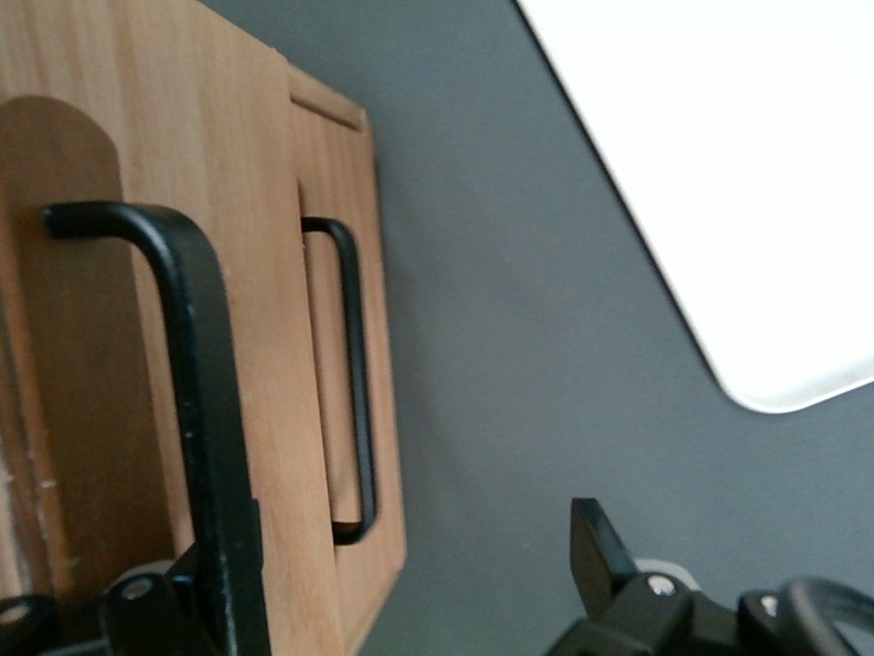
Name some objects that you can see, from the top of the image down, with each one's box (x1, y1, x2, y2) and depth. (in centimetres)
- wooden cabinet: [0, 0, 404, 655], 15.4 cm
- white board: [519, 0, 874, 413], 31.9 cm

